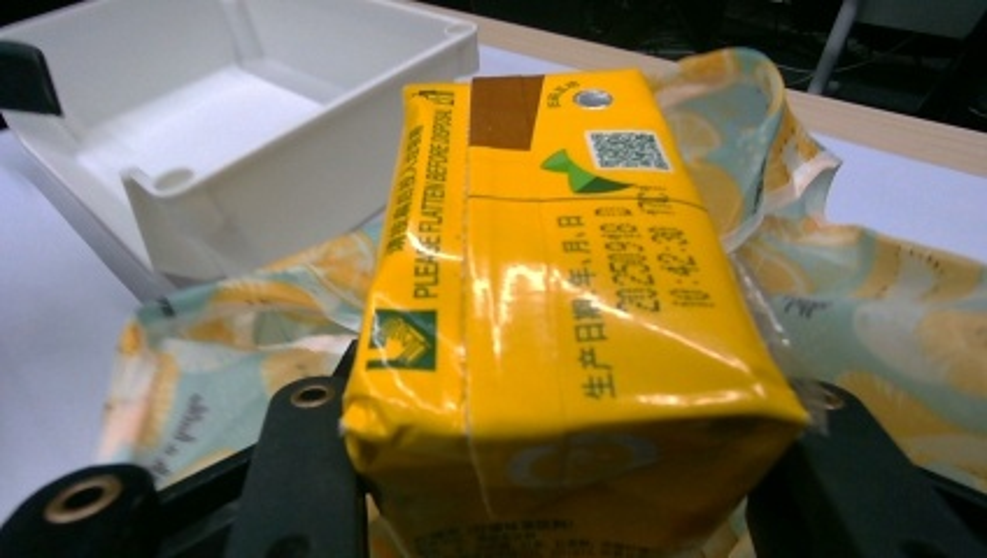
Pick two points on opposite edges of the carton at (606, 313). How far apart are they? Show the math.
Actual size ~ 4.8 cm
Opposite edges: (366, 313), (748, 313)
Size in pixels = 748 - 366 = 382 px
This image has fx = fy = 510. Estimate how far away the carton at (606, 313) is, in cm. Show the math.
Distance from the camera = focal length * actual size / size in pixels = 510 * 4.8 / 382 = 6.4 cm
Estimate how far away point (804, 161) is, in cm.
17.5
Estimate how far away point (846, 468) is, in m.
0.06
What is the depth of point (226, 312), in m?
0.17
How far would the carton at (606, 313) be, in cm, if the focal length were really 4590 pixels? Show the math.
Distance from the camera = focal length * actual size / size in pixels = 4590 * 4.8 / 382 = 57.7 cm
